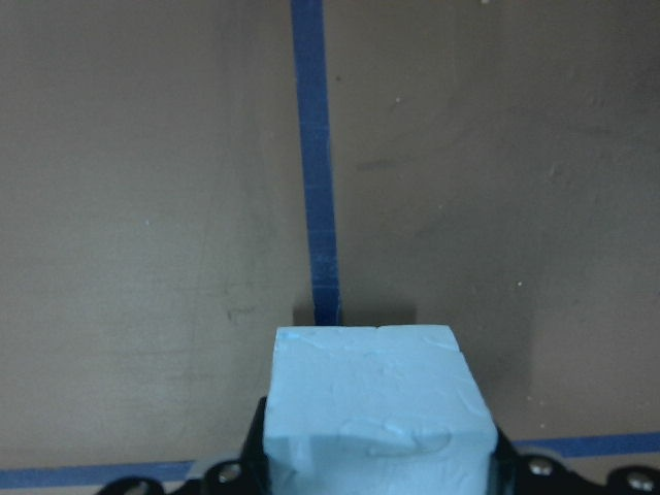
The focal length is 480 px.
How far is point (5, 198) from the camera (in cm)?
17.4
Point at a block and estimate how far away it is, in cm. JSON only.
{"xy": [376, 411], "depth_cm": 12.2}
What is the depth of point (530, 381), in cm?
19.2
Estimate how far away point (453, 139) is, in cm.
16.7
